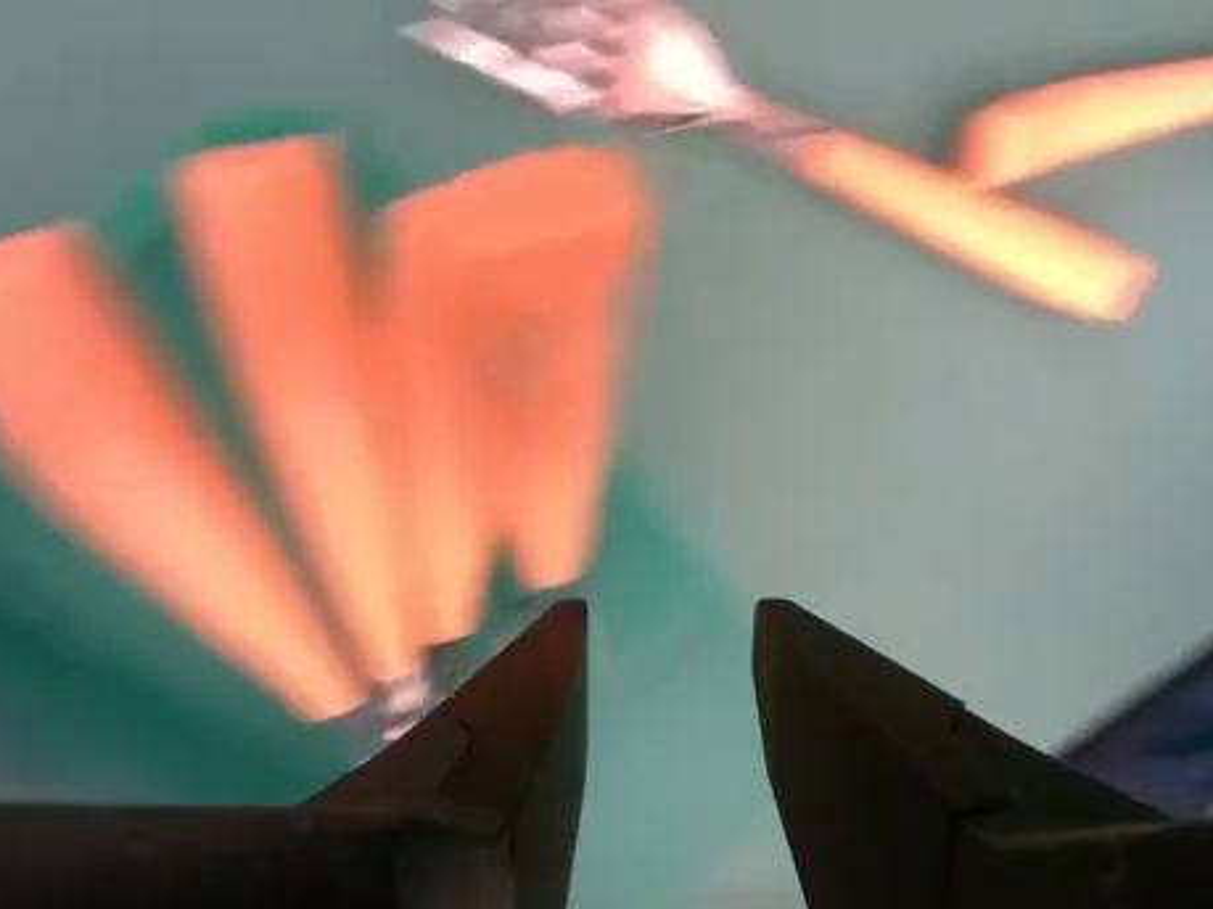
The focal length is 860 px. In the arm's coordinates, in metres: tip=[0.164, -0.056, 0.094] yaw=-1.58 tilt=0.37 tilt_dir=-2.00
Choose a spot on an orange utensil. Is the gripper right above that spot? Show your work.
Orange utensil: pixel (19, 321)
Where the gripper would land: (493, 383)
Offset right in the image ≈ -0.082 m
Offset up in the image ≈ 0.025 m
Image right, in the arm's axes = (cos(yaw), sin(yaw)) = (cos(-1.58), sin(-1.58)) = (-0.009, -1.000)
Image up, in the arm's axes = (-sin(yaw), cos(yaw)) = (1.000, -0.009)
Move = offset right × image right + offset up × image up = -0.082 × (-0.009, -1.000) + 0.025 × (1.000, -0.009) = (0.026, 0.082) m
New position = tip + move = (0.164, -0.056) + (0.026, 0.082) = (0.190, 0.026) m
Distance to move = √(0.026² + 0.082²) = 0.086 m
Lined up (within 0.02 m)? 0.086 ≥ 0.02, so no
